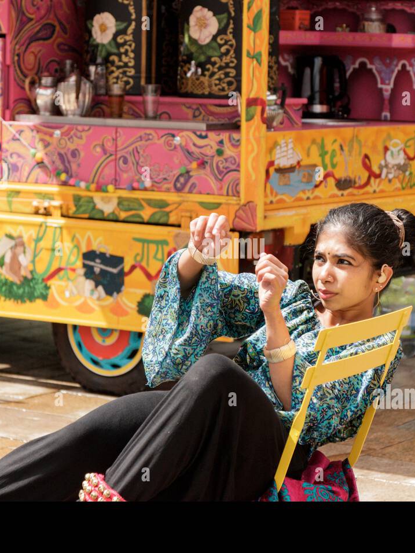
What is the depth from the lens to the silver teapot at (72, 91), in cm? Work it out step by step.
Edge pixels: (75, 70), (75, 117)
Physical size across the line of sight ≈ 22.2 cm
Size in pixels = 117 − 70 = 47 px
Focal length ≈ 1240 px
Depth = focal length × physical size / size in pixels = 1240 × 22.2 / 47 = 585.7 cm
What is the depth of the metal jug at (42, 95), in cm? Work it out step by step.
Edge pixels: (45, 74), (45, 115)
Physical size across the line of sight ≈ 19.7 cm
Size in pixels = 115 − 74 = 41 px
Depth = focal length × physical size / size in pixels = 1240 × 19.7 / 41 = 595.8 cm
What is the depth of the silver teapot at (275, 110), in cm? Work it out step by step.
Edge pixels: (275, 88), (273, 129)
Physical size across the line of sight ≈ 19.1 cm
Size in pixels = √((275 − 273)² + (129 − 88)²) = 41 px
Depth = focal length × physical size / size in pixels = 1240 × 19.1 / 41 = 577.7 cm
